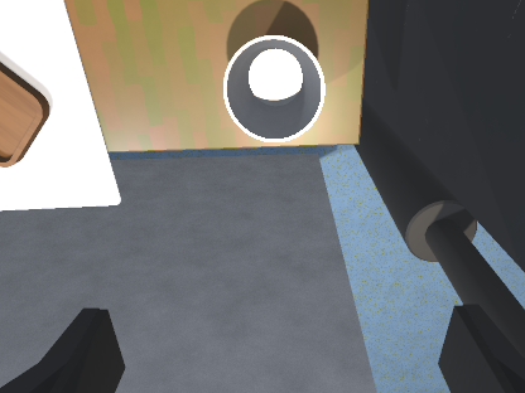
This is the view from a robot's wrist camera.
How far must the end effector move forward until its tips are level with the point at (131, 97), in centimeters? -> The point at (131, 97): 37.6 cm.
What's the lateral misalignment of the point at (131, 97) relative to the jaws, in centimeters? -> Roughly 16.3 cm to the left for the point at (131, 97).
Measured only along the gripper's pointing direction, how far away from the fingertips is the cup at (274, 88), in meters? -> Estimated 0.371 m.
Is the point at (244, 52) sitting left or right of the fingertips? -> It's left for the point at (244, 52).
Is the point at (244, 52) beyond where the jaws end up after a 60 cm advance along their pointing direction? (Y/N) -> N.
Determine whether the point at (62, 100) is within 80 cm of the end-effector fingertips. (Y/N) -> Y.
